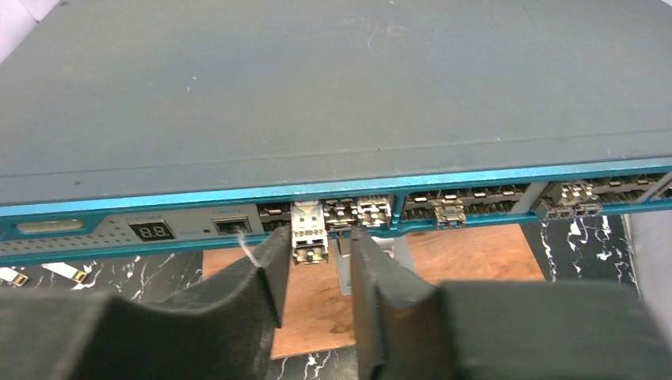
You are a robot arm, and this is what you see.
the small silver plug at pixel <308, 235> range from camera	5.3 inches.
